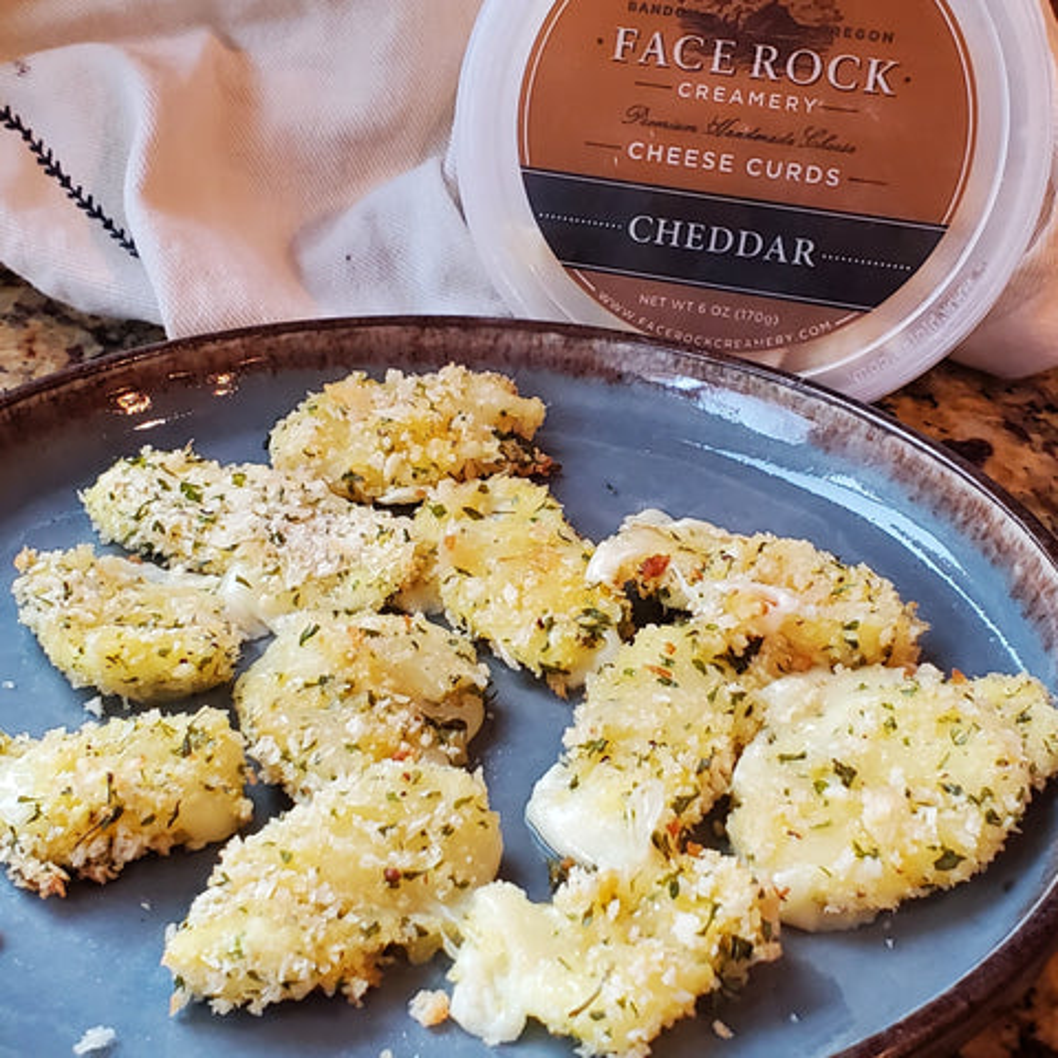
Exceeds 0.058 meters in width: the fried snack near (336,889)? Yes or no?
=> no
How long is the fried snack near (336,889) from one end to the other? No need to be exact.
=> ~0.05 meters
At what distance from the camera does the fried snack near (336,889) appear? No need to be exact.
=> ~0.30 meters
